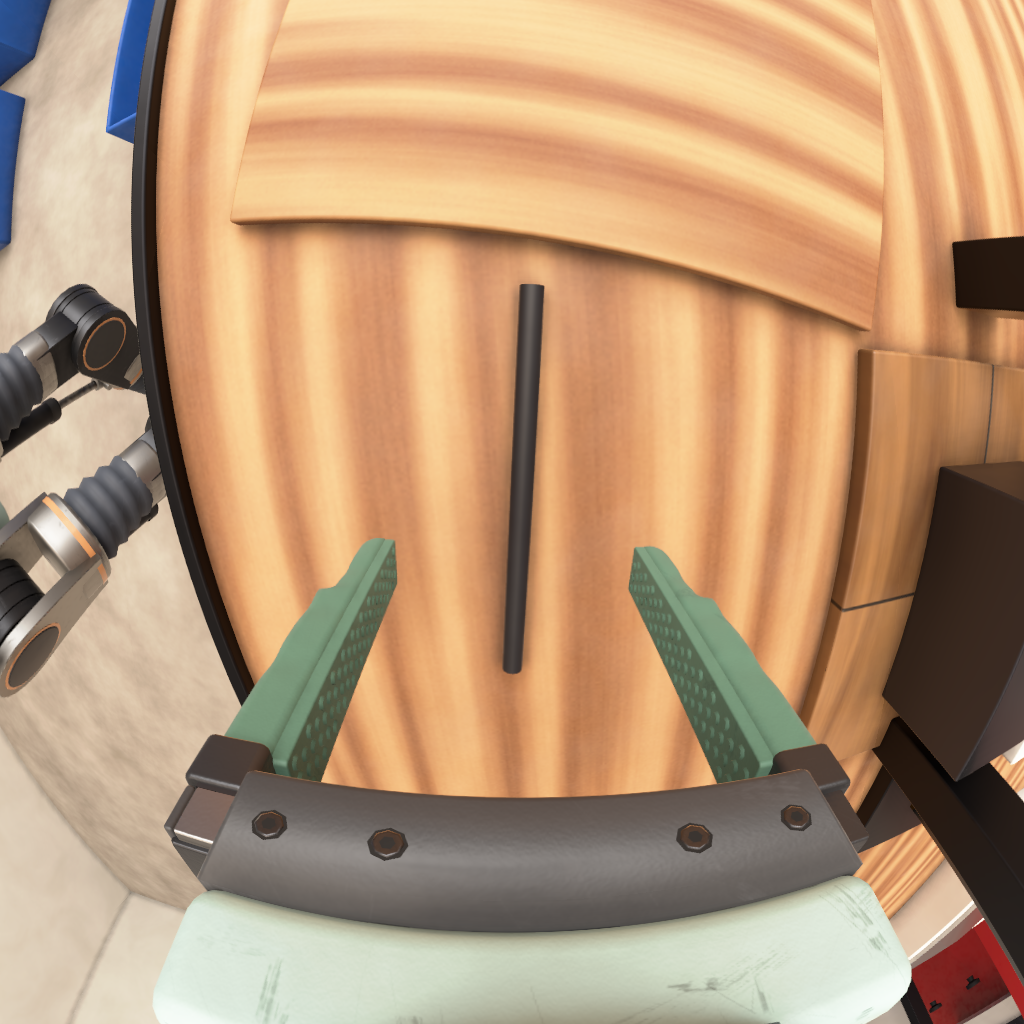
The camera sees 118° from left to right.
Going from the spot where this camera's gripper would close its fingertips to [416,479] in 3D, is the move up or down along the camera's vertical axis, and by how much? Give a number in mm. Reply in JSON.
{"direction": "up", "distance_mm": 33}

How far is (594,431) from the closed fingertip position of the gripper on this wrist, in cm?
7.6

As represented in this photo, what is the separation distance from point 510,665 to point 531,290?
0.172 metres

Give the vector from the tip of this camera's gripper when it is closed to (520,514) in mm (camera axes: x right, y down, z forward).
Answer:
(3, -17, 43)

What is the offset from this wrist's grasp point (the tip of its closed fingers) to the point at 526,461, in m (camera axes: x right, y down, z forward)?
(0.005, -0.039, 0.036)

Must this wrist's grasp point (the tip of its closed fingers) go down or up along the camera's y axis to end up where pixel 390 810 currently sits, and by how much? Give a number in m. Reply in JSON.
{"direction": "down", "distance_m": 0.019}

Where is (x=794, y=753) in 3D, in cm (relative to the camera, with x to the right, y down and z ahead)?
(5.0, 4.3, 7.1)

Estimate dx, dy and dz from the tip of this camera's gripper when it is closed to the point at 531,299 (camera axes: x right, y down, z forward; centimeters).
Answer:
(0.7, -10.1, 1.4)

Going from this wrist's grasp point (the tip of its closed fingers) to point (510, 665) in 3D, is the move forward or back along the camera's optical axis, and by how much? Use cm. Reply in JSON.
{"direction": "forward", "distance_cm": 6.9}

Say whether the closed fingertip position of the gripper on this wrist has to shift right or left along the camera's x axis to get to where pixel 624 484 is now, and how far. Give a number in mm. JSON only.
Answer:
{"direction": "right", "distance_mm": 49}

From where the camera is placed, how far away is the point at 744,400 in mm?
205

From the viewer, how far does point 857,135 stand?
0.150 m

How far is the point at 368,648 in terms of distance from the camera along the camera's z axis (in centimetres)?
12.7

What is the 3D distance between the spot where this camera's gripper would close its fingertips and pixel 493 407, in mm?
73

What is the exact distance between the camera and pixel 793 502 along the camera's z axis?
22.2 cm

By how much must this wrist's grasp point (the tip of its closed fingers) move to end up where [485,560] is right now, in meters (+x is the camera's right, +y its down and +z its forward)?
(-0.013, 0.004, 0.061)

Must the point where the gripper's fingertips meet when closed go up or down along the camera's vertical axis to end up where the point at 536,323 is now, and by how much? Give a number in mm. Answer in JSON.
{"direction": "up", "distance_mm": 92}

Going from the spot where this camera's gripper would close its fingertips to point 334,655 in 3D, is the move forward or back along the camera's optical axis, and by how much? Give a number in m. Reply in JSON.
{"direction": "back", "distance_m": 0.068}
